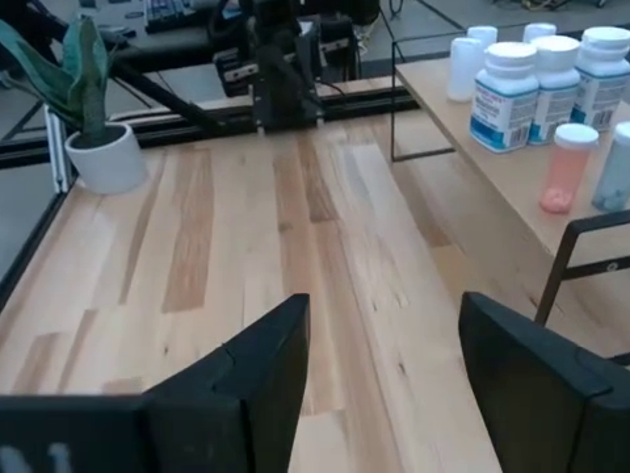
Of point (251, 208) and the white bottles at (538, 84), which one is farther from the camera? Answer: point (251, 208)
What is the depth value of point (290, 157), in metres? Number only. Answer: 0.709
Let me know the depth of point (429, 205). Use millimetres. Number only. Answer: 571
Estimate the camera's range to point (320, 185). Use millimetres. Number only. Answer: 635
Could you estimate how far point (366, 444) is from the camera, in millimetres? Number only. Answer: 342
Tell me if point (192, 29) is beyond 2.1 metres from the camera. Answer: No
